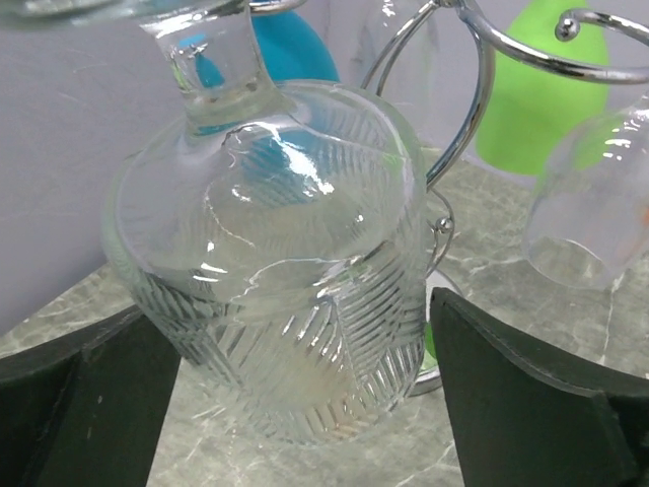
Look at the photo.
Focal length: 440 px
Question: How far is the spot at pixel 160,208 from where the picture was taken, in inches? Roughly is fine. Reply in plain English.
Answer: The camera sees the spot at pixel 160,208 at a depth of 3 in.

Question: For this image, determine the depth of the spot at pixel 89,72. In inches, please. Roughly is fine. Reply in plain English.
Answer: The range from the camera to the spot at pixel 89,72 is 16 in.

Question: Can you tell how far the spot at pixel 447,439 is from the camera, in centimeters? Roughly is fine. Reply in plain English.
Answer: From the viewpoint of this photo, the spot at pixel 447,439 is 36 cm away.

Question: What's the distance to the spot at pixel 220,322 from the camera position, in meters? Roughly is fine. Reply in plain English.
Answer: Looking through the camera, the spot at pixel 220,322 is about 0.08 m away.

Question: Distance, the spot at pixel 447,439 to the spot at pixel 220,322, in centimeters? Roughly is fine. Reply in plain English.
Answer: The 3D distance between the spot at pixel 447,439 and the spot at pixel 220,322 comes to 34 cm.

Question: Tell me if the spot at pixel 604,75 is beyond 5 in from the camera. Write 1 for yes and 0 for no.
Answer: 0

